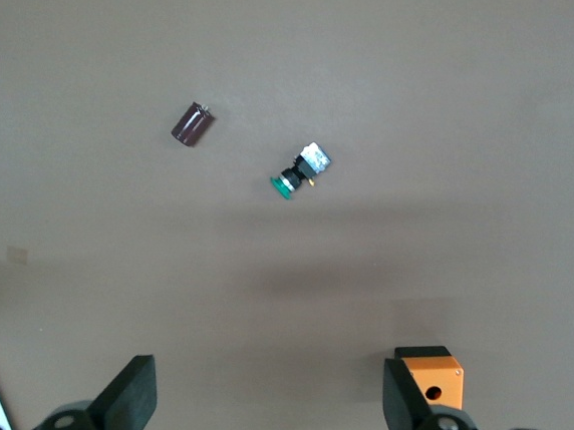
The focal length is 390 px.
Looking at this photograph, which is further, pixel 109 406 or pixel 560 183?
pixel 560 183

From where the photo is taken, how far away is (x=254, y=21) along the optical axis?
0.498 metres

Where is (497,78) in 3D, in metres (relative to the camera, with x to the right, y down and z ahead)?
(0.272, -0.177, 0.496)

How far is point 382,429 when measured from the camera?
58.1cm

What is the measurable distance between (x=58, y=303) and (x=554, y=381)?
744 mm

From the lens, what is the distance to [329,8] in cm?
49.2

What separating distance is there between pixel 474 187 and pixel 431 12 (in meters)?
0.233

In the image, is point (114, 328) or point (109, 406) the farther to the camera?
point (114, 328)

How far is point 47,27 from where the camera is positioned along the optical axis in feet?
1.677

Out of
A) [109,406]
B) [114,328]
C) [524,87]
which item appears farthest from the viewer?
[114,328]

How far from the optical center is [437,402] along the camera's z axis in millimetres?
507

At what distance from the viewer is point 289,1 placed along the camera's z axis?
493mm

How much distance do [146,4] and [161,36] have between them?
1.66 inches

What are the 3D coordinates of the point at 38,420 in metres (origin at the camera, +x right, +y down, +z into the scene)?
(-0.385, 0.320, 0.601)

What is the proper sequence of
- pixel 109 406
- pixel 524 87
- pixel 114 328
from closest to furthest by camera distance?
pixel 109 406 < pixel 524 87 < pixel 114 328

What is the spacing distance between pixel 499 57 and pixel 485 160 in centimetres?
13.2

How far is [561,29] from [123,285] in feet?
2.222

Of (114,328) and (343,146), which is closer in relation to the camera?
(343,146)

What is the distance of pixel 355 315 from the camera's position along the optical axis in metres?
0.554

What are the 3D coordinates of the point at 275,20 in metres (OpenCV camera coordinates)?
(-0.014, -0.247, 0.497)

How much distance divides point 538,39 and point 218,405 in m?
0.675

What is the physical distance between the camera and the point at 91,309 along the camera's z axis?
57.0cm

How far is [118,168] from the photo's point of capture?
0.536m
